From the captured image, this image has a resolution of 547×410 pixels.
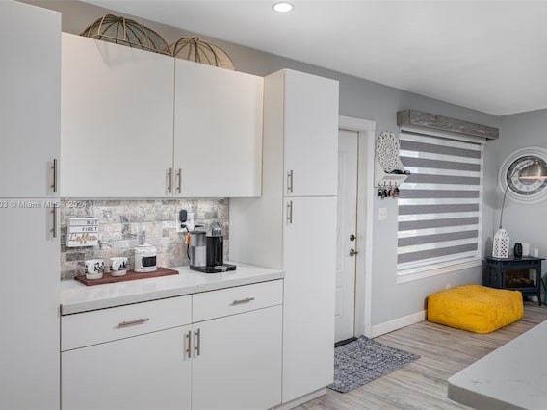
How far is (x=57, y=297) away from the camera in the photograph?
1953 millimetres

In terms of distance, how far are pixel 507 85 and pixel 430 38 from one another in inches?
71.0

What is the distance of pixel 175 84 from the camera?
257 centimetres

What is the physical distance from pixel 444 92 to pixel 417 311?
7.92ft

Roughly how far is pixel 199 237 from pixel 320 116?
1157 millimetres

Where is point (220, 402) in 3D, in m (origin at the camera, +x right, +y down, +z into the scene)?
(-0.31, 1.14, 2.52)

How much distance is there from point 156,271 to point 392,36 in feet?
7.35

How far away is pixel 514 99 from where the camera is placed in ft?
16.7

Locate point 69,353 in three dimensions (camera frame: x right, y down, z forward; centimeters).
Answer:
(-92, 67, 198)

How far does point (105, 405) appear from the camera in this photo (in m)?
2.09

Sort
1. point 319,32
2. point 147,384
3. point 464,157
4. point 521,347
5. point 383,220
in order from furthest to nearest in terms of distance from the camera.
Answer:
1. point 464,157
2. point 383,220
3. point 319,32
4. point 147,384
5. point 521,347

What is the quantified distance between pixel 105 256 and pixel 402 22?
93.3 inches

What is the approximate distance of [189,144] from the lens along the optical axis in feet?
8.68

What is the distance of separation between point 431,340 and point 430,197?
1.66 meters

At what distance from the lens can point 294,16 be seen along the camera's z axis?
8.98 feet

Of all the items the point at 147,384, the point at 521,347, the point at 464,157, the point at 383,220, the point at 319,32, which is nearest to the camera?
the point at 521,347

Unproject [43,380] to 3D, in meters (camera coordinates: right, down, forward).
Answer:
(-1.01, 0.77, 1.92)

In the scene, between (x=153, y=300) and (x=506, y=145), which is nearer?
(x=153, y=300)

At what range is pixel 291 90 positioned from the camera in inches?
112

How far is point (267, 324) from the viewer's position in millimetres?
2758

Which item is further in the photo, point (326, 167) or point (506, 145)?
point (506, 145)

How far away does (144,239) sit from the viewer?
282cm

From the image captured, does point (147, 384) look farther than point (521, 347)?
Yes
